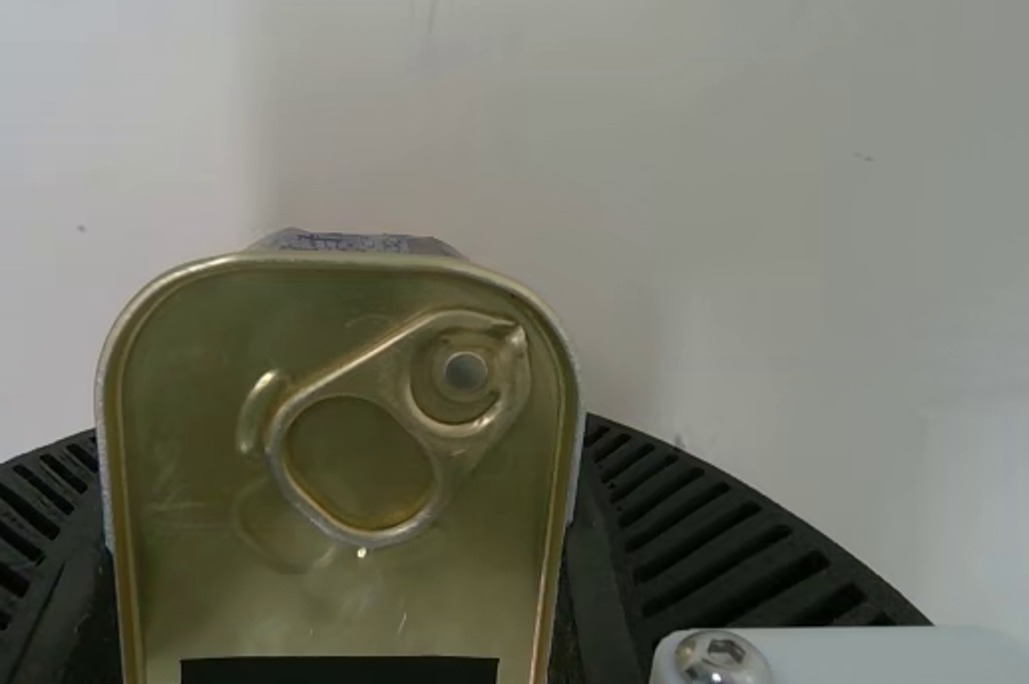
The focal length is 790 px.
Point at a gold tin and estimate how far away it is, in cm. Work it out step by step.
Location: (341, 434)
Opposite edges: (112, 546), (560, 546)
Apparent size = 560 - 112 = 448 px
Real size ≈ 5.1 cm
Depth = focal length * real size / apparent size = 790 * 5.1 / 448 = 9.0 cm
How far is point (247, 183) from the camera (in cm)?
16.5
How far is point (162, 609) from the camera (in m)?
0.09
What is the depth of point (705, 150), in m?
0.17
